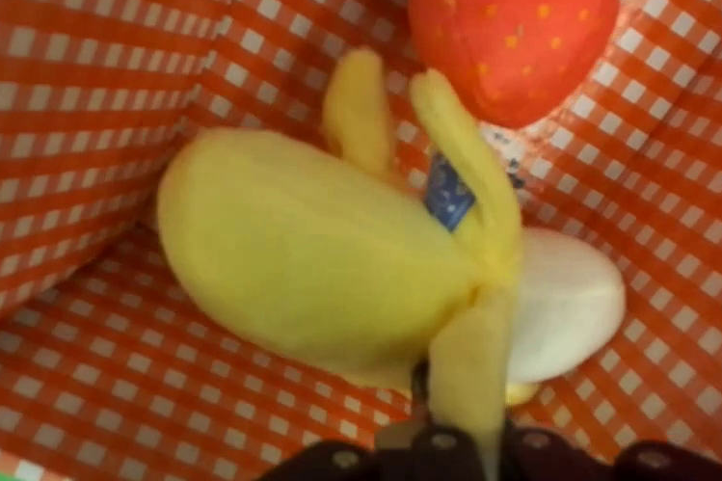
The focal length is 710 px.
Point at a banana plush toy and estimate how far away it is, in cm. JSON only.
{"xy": [314, 257], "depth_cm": 15.3}
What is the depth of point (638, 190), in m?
0.21
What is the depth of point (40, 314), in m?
0.19
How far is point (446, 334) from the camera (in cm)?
15.4
